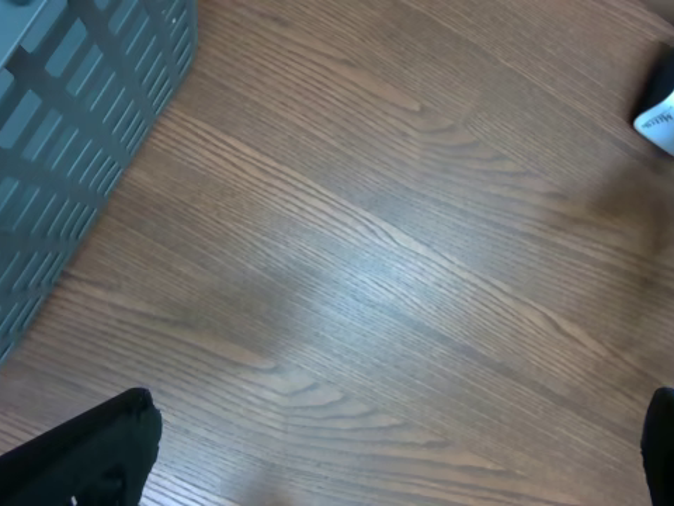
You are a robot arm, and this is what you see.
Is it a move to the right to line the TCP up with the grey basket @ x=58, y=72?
No.
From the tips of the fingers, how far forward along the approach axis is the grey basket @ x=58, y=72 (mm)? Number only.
136
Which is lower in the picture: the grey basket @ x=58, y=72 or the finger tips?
The finger tips.
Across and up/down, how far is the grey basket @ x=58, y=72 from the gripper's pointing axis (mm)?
left by 136, up by 57
